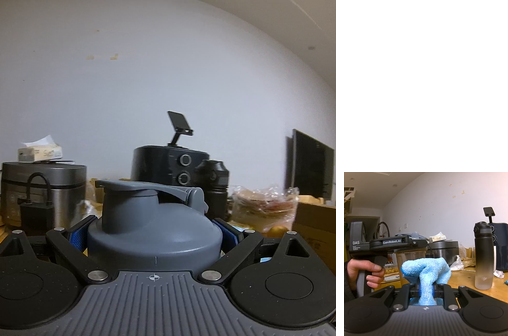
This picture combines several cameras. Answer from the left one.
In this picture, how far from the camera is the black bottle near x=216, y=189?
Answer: About 346 millimeters.
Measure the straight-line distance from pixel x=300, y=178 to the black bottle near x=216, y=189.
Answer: About 1375 millimeters.
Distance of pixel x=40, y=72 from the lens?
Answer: About 804 millimeters.
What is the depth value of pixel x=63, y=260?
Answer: About 69 millimeters.
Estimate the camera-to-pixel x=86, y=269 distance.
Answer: About 62 millimeters.
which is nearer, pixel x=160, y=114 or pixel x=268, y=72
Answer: Pixel x=160, y=114.
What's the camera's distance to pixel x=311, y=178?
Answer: About 1350 millimeters.
